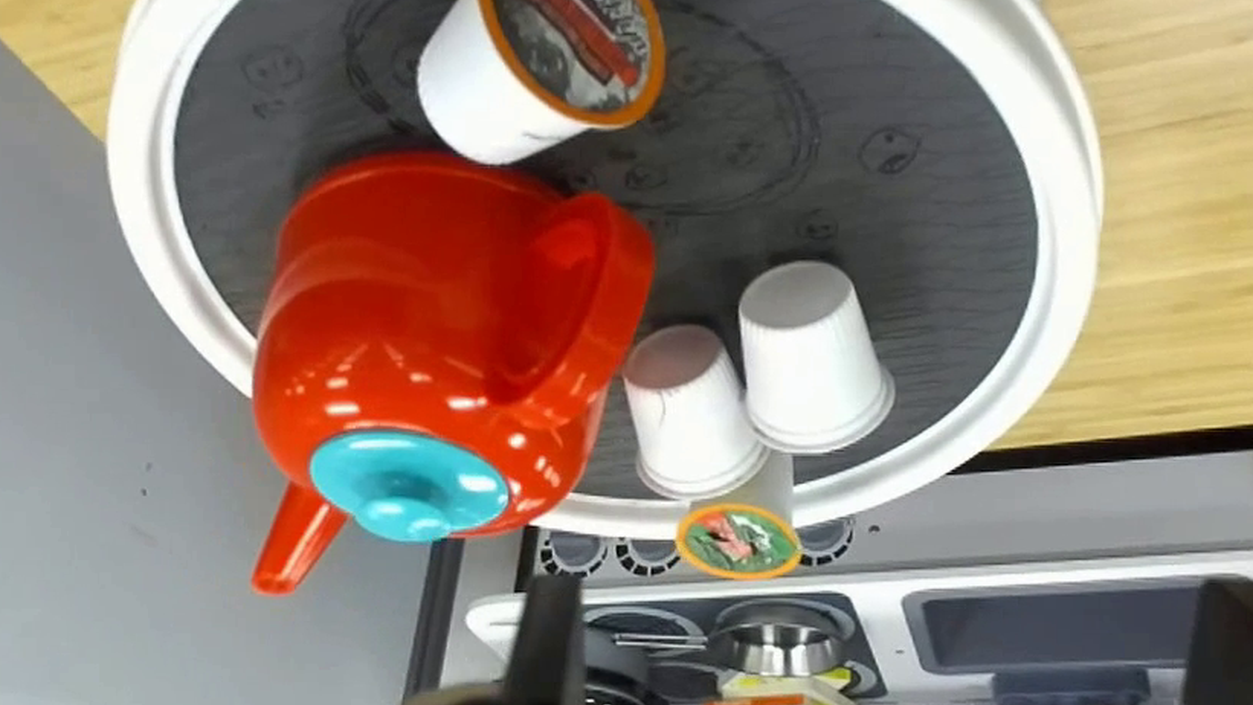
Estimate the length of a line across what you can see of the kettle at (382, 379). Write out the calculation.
True size ≈ 9.6 cm
Edges: (257, 352), (597, 426)
Size in pixels = √((597 − 257)² + (426 − 352)²) = 348 px
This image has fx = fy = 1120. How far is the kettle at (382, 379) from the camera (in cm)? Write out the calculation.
Distance from the camera = focal length × true size ÷ size in pixels = 1120 × 9.6 ÷ 348 = 30.9 cm
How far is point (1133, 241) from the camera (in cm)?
57.0
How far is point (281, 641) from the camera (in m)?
1.183
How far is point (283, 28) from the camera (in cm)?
28.7
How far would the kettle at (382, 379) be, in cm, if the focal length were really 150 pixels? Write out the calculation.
Distance from the camera = focal length × true size ÷ size in pixels = 150 × 9.6 ÷ 348 = 4.1 cm
